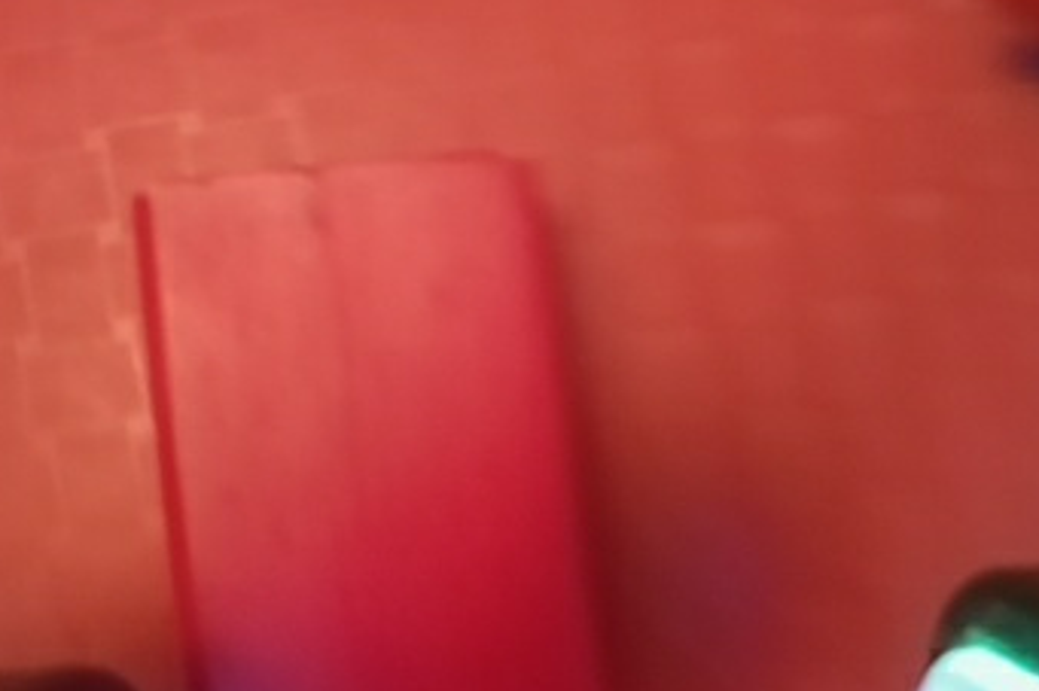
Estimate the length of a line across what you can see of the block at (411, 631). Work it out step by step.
Physical span ≈ 3.1 cm
Opposite edges: (191, 658), (594, 609)
Apparent span = √((594 - 191)² + (658 - 609)²) = 406 px
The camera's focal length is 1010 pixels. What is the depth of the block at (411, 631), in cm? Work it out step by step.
Distance = focal length · physical span / apparent span = 1010 · 3.1 / 406 = 7.7 cm
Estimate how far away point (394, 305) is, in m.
0.08
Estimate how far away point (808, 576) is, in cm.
8.8
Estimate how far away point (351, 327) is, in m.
0.08
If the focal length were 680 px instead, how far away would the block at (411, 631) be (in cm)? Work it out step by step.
Distance = focal length · physical span / apparent span = 680 · 3.1 / 406 = 5.2 cm
